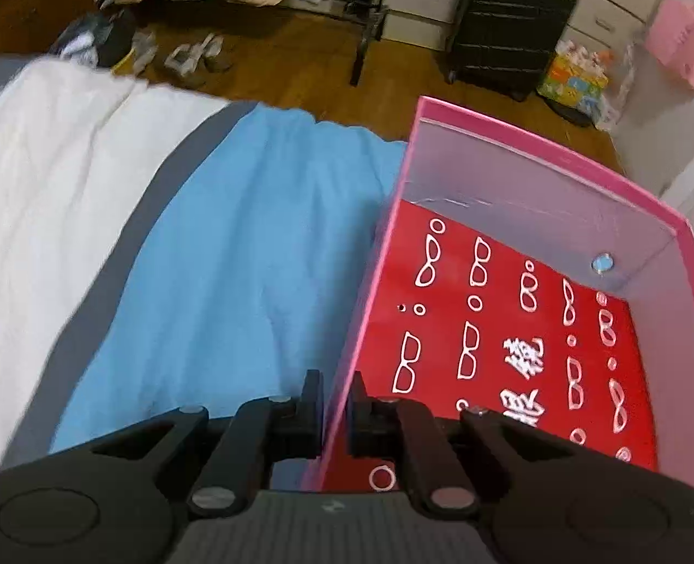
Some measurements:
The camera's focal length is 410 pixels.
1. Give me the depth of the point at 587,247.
249 mm.
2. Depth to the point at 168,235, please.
258 mm.
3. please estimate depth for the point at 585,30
1160 mm.
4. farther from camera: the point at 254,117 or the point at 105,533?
The point at 254,117.
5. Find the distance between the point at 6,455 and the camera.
159 mm.
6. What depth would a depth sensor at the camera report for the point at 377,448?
94 mm.
